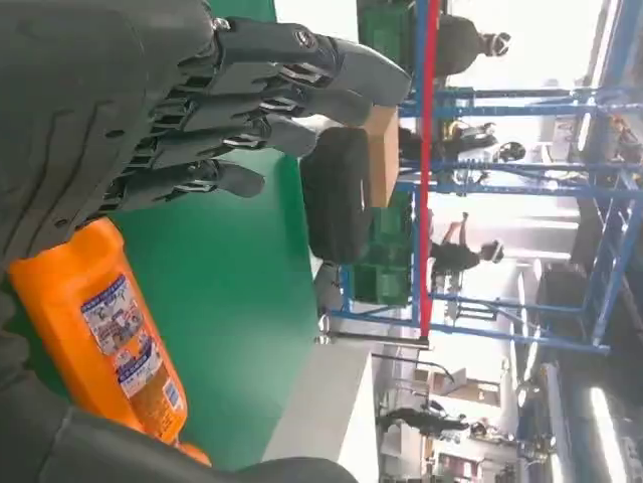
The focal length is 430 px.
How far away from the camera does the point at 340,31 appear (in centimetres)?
98.6

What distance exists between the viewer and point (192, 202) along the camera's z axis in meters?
0.523

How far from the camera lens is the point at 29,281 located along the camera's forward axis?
0.912 feet

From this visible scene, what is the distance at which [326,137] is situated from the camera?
35.60 inches
